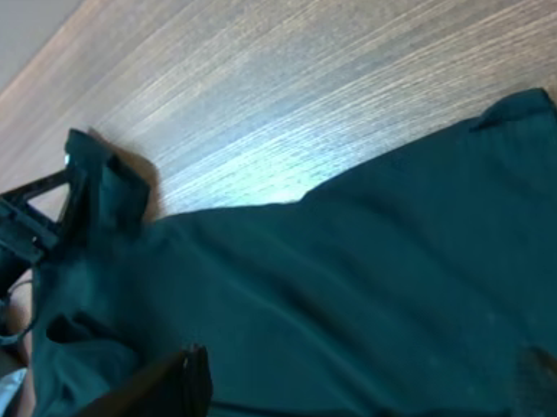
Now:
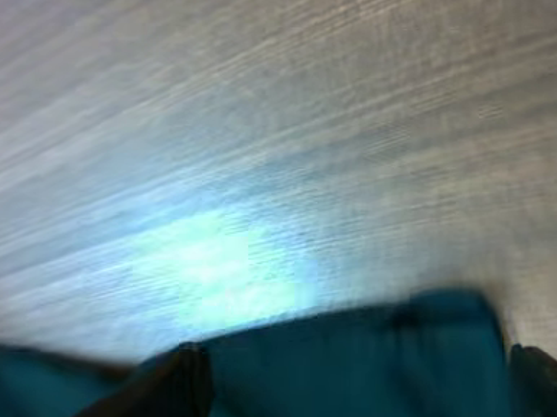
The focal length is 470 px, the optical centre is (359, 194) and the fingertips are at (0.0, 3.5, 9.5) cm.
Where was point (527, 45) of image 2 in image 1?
out of view
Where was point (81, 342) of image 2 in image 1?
[256, 196]
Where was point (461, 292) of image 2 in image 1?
[532, 92]
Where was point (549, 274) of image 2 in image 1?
out of view
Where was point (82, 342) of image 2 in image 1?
[257, 195]
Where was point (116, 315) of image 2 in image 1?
[281, 170]
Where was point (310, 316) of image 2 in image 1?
[424, 136]
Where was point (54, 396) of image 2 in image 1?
[245, 224]
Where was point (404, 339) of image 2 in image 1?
[493, 133]
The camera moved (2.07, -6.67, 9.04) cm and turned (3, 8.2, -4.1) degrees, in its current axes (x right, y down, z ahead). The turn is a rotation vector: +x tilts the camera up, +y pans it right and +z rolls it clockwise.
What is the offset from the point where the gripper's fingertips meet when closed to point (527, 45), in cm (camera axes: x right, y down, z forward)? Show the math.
Match in image 1: out of view, so can't triangulate
Depth by eye ~ 16.4 cm
Right of the camera = (x - centre x) * depth / focal length = (527 - 359) * 16.4 / 470 = 5.9 cm
Down from the camera = (y - centre y) * depth / focal length = (45 - 194) * 16.4 / 470 = -5.2 cm
From the fingertips = (right, down, depth) - fingertips = (5.9, -5.2, 16.4) - (0.0, 3.5, 9.5) = (5.9, -8.7, 6.9) cm
Between the fingers? no
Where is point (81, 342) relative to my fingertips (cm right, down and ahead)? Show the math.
Match in image 1: (256, 196)
Lens distortion: small
Corrected for the turn = (256, 196) rotated by (-3, -8.2, 4.1) degrees = (182, 211)
Parallax in y = 211 - 342 = -131 px
Pixels from centre = 211 - 194 = 17 px
Depth = (focal length * move down - pixels from centre * move ahead) / parallax = (470 * (-6.67) - 17 * 9.04) / (-131) = (-3134.9 - 153.68) / (-131) = -3288.58 / (-131) = 25.1 cm
Right of the camera ~ -15.1 cm
Down from the camera ~ 8.0 cm
From the fingertips = (right, down, depth) - fingertips = (-15.1, 8.0, 25.1) - (0.0, 3.5, 9.5) = (-15.1, 4.5, 15.6) cm
Between the fingers? no
